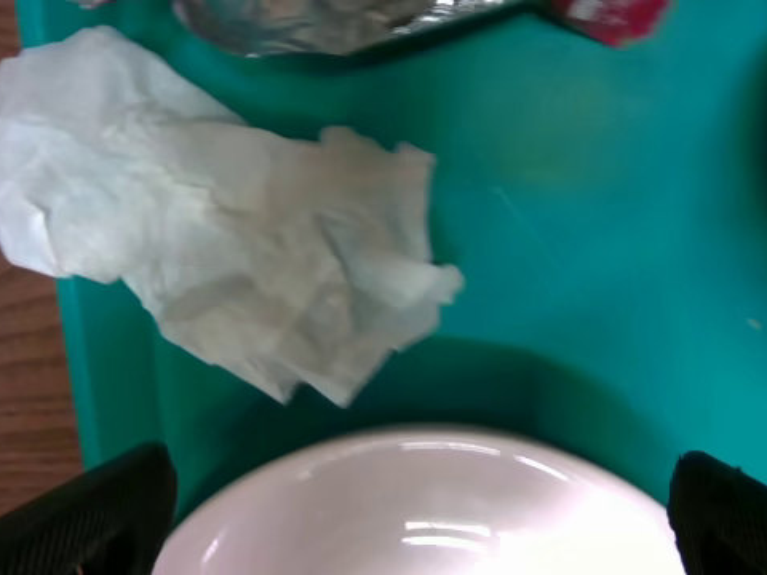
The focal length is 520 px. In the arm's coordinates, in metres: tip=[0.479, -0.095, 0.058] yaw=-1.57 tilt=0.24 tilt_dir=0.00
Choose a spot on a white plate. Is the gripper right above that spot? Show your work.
White plate: at (397, 502)
Going straight down, the gripper lands at: (422, 362)
Offset right in the image ≈ -0.007 m
Offset up in the image ≈ -0.038 m
Image right, in the arm's axes = (cos(yaw), sin(yaw)) = (cos(-1.57), sin(-1.57)) = (0.001, -1.000)
Image up, in the arm's axes = (-sin(yaw), cos(yaw)) = (1.000, 0.001)
Move = offset right · image right + offset up · image up = -0.007 · (0.001, -1.000) + (-0.038) · (1.000, 0.001) = (-0.038, 0.007) m
Target = tip + move = (0.479, -0.095) + (-0.038, 0.007) = (0.441, -0.088) m
Length of the move = √((-0.038)² + 0.007²) = 0.039 m
Lined up (within 0.02 m)? 0.039 ≥ 0.02, so no
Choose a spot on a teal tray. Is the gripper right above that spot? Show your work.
Teal tray: at (635, 344)
Going straight down, the gripper lands at: (422, 362)
Offset right in the image ≈ 0.061 m
Offset up in the image ≈ 0.007 m
Image right, in the arm's axes = (cos(yaw), sin(yaw)) = (cos(-1.57), sin(-1.57)) = (0.001, -1.000)
Image up, in the arm's axes = (-sin(yaw), cos(yaw)) = (1.000, 0.001)
Move = offset right · image right + offset up · image up = 0.061 · (0.001, -1.000) + 0.007 · (1.000, 0.001) = (0.007, -0.061) m
Target = tip + move = (0.479, -0.095) + (0.007, -0.061) = (0.486, -0.156) m
Length of the move = √(0.007² + (-0.061)²) = 0.061 m
Lined up (within 0.02 m)? 0.061 ≥ 0.02, so no
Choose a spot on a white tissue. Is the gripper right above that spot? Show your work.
White tissue: at (258, 229)
Going straight down, the gripper lands at: (422, 362)
Offset right in the image ≈ -0.036 m
Offset up in the image ≈ 0.042 m
Image right, in the arm's axes = (cos(yaw), sin(yaw)) = (cos(-1.57), sin(-1.57)) = (0.001, -1.000)
Image up, in the arm's axes = (-sin(yaw), cos(yaw)) = (1.000, 0.001)
Move = offset right · image right + offset up · image up = -0.036 · (0.001, -1.000) + 0.042 · (1.000, 0.001) = (0.042, 0.036) m
Target = tip + move = (0.479, -0.095) + (0.042, 0.036) = (0.521, -0.059) m
Length of the move = √(0.042² + 0.036²) = 0.055 m
Lined up (within 0.02 m)? 0.055 ≥ 0.02, so no
